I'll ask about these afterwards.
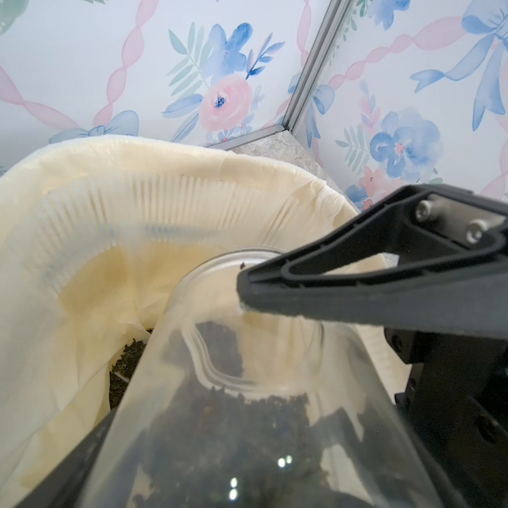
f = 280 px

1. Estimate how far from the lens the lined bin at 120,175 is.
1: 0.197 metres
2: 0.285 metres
1: 0.197 metres
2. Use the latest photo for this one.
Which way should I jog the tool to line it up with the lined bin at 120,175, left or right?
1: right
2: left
2: left
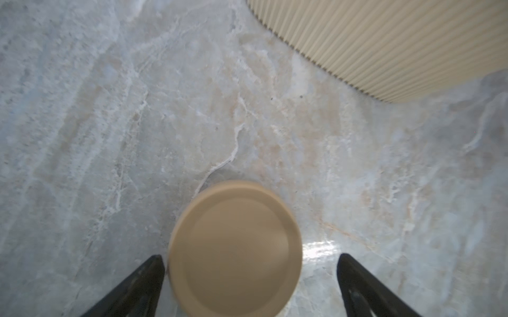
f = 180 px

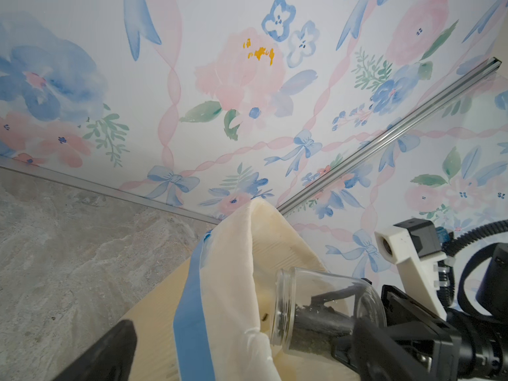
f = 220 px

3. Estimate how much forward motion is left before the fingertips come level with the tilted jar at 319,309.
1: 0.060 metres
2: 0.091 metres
2: 0.091 metres
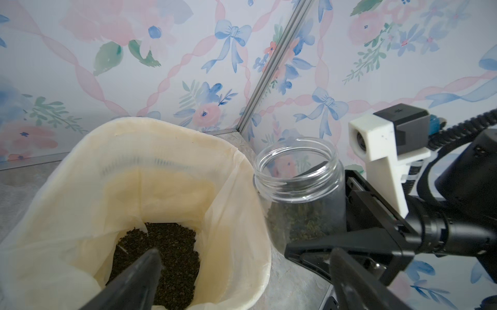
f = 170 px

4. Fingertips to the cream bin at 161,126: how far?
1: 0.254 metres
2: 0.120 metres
1: 0.254 metres
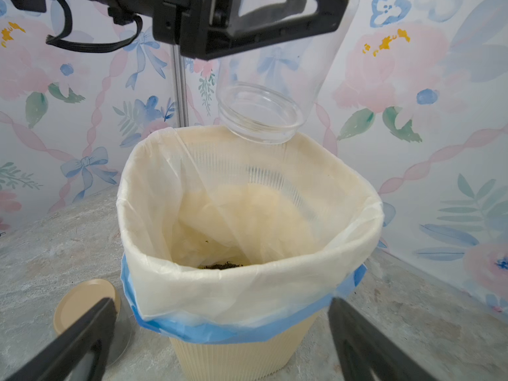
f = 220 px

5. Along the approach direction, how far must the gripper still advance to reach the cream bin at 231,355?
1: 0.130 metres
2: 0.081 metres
2: 0.081 metres
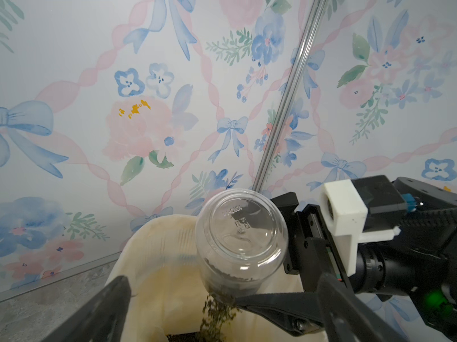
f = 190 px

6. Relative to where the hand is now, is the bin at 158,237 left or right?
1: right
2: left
2: left
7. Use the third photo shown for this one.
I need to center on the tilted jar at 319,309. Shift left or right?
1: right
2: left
1: right
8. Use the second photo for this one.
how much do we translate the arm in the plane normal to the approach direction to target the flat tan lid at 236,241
Left 0.007 metres; up 0.012 metres.
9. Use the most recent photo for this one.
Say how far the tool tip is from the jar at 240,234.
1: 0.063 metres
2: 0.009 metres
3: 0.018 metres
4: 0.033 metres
1: 0.063 metres
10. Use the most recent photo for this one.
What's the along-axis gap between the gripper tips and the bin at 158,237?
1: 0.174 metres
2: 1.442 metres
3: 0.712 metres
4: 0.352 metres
1: 0.174 metres
